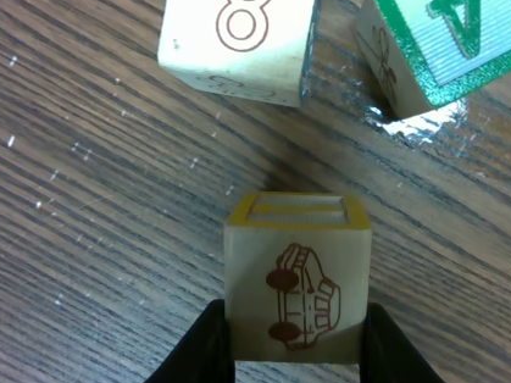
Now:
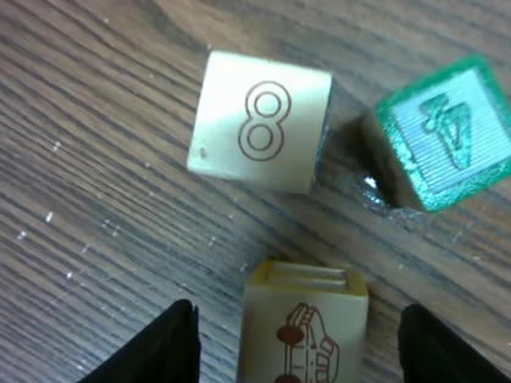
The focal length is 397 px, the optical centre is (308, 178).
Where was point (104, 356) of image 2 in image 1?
[83, 290]
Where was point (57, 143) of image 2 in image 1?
[14, 57]
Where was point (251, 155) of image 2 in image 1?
[232, 45]
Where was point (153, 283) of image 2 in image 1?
[131, 210]
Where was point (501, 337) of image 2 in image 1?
[505, 257]
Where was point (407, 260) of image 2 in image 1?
[407, 178]
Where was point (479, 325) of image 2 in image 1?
[482, 245]
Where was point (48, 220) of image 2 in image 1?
[9, 144]
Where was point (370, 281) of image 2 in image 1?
[367, 202]
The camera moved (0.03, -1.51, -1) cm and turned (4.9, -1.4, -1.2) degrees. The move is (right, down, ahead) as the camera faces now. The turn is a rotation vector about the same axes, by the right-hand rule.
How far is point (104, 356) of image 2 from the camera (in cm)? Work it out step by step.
In image 1: (83, 290)
Lens distortion: small
Without the rotation = (83, 290) rotated by (-4.9, 1.4, 1.2) degrees = (87, 321)
Disparity in y = 321 - 356 = -35 px
Pixels from centre = 321 - 178 = 143 px
Depth = (focal length × move down - pixels from centre × move ahead) / disparity = (397 × (-1.51) - 143 × (-1)) / (-35) = (-599.47 - (-143)) / (-35) = -456.47 / (-35) = 13.0 cm
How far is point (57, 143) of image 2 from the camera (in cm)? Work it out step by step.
In image 1: (14, 57)
Lens distortion: small
Without the rotation = (14, 57) rotated by (-4.9, 1.4, 1.2) degrees = (37, 89)
Disparity in y = 89 - 143 = -54 px
Pixels from centre = 89 - 178 = -89 px
Depth = (focal length × move down - pixels from centre × move ahead) / disparity = (397 × (-1.51) - (-89) × (-1)) / (-54) = (-599.47 - 89) / (-54) = -688.47 / (-54) = 12.7 cm
